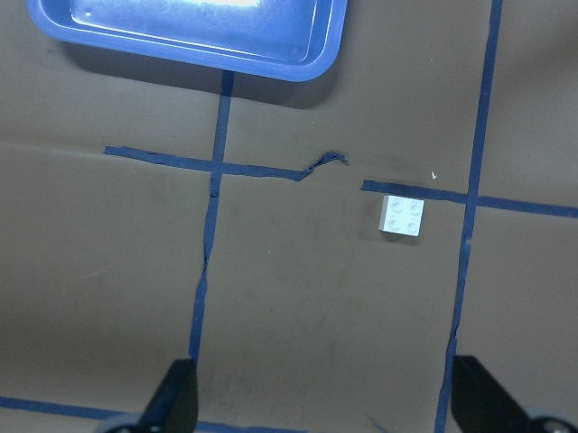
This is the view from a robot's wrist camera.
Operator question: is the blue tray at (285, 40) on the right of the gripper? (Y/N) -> N
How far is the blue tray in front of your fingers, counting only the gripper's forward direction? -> Roughly 24.0 cm
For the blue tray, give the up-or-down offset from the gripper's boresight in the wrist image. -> Up 19.8 cm
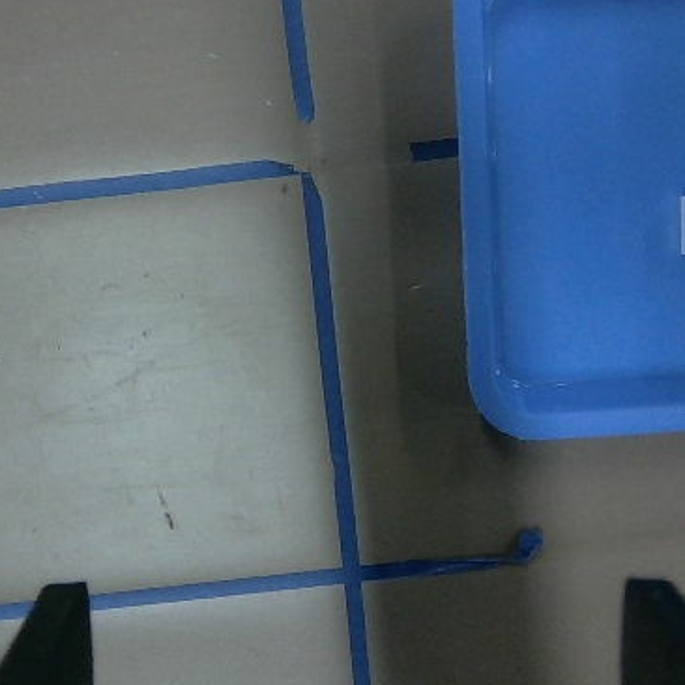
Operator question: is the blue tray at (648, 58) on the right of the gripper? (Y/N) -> Y
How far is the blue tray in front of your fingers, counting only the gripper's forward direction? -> Roughly 32.3 cm
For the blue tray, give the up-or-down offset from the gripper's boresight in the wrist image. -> Up 14.3 cm
